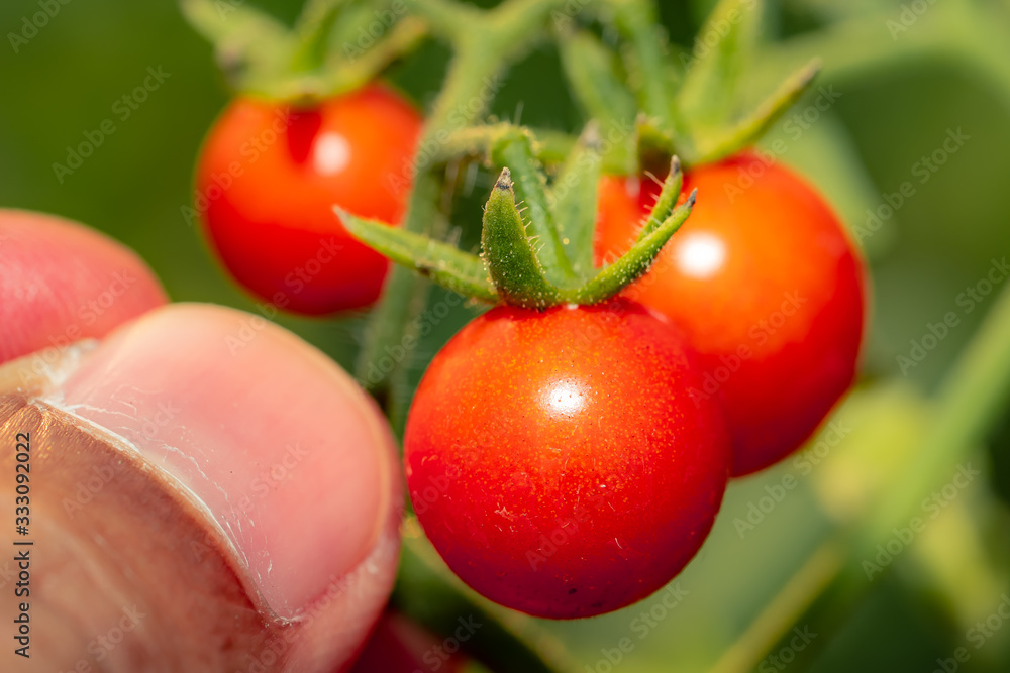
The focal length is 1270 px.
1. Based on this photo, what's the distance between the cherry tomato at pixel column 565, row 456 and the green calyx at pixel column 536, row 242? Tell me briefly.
That's roughly 1.1 cm.
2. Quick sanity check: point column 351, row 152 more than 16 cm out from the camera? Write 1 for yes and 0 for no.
0
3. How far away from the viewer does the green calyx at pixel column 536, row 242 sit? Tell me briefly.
The camera is 6.3 cm from the green calyx at pixel column 536, row 242.
